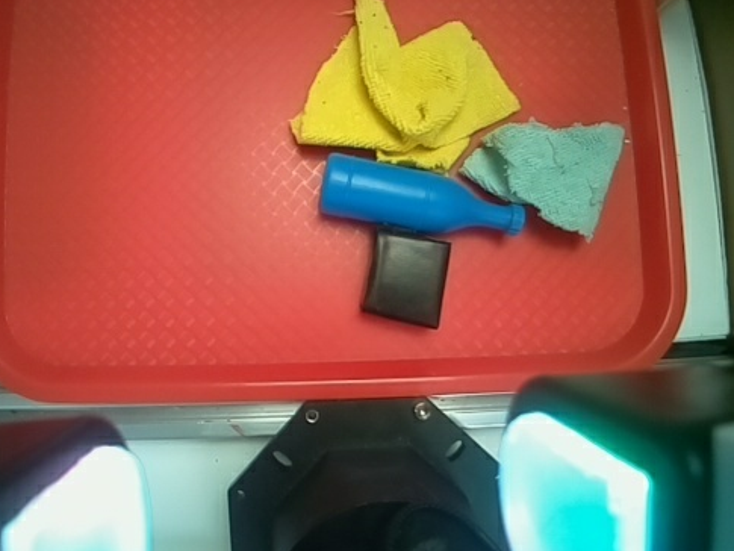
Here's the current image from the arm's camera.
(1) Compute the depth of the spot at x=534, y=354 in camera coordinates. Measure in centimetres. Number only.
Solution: 29.5
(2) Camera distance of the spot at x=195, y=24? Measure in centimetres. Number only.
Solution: 28.9
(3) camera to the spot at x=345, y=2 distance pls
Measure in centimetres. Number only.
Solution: 29.8
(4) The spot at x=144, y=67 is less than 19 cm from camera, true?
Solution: Nope
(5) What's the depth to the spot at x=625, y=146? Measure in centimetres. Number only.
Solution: 30.7
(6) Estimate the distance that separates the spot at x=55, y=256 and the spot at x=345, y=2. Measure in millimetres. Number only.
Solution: 230
